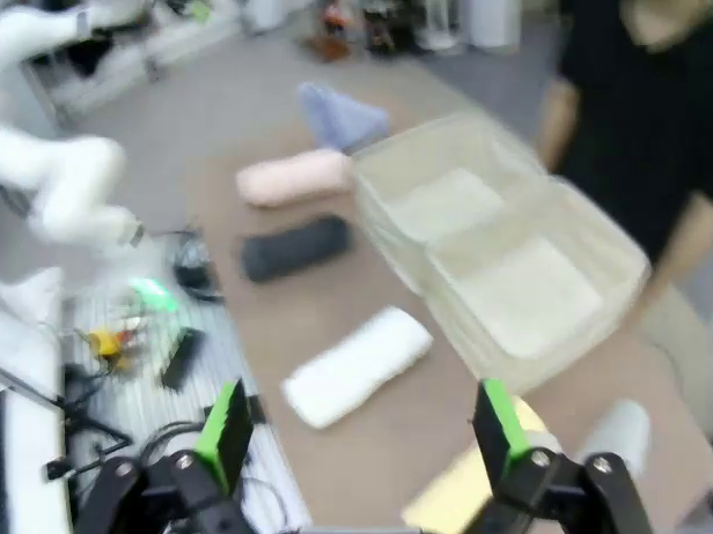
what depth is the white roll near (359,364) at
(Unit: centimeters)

57.7 cm

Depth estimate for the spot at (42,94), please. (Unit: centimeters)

294.7 cm

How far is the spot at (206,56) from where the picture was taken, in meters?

3.531 m

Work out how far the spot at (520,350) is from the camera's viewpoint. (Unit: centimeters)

62.1 cm

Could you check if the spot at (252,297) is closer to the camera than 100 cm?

yes

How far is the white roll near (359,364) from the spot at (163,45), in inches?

160.8 in

